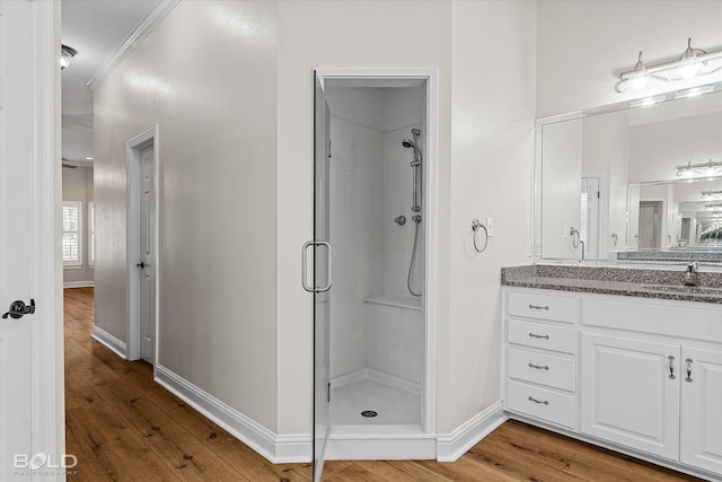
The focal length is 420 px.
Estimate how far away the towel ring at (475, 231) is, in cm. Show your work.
Endpoints: (477, 219), (480, 253)
Physical span ~ 20.7 cm
Span in the image = sqrt((480 - 477)**2 + (253 - 219)**2) = 34 px
Depth = focal length * physical span / span in the image = 420 * 20.7 / 34 = 255.7 cm
